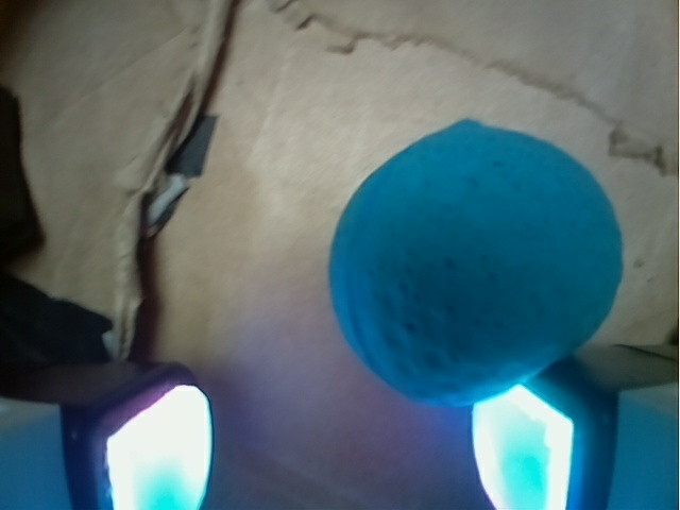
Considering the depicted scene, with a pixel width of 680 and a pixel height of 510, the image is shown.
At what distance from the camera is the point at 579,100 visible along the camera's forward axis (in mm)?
62

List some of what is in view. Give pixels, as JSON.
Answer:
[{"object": "blue ball", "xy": [476, 260]}]

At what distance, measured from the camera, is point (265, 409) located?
0.073 meters

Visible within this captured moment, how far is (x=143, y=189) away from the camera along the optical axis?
0.075m

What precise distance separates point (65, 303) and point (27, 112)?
52 mm

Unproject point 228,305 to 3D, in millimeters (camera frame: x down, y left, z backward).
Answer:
(10, 20, -74)

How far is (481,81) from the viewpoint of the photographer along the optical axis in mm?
65

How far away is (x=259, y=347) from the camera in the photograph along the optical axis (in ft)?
0.240

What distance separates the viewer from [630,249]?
60 millimetres

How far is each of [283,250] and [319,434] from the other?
38 mm

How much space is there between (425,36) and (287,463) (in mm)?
91

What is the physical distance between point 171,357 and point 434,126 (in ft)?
0.241

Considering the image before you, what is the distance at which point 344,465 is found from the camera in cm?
7.0

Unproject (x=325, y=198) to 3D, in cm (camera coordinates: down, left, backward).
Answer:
(-1.3, -0.1, -7.1)

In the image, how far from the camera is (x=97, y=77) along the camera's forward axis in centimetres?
8.0
